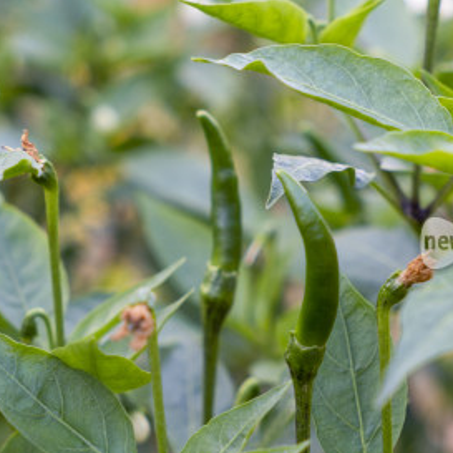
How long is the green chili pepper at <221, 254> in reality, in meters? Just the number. 0.070
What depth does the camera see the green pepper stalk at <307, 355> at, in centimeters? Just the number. 29.7
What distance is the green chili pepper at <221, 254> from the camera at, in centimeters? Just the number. 33.7
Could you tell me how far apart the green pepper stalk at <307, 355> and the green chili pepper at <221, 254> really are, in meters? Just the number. 0.047
